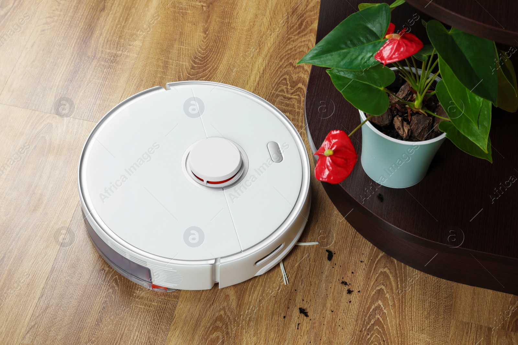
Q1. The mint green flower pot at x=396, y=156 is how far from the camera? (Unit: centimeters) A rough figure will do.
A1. 91 cm.

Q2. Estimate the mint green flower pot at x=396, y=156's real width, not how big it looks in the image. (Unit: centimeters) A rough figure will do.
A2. 10 cm.

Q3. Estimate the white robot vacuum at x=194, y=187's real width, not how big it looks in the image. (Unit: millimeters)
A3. 355 mm.

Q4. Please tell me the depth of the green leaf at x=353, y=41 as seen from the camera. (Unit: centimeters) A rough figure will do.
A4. 79 cm.

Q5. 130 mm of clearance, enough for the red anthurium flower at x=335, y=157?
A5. Yes.

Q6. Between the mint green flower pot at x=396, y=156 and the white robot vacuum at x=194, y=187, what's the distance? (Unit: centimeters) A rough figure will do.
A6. 35 cm.

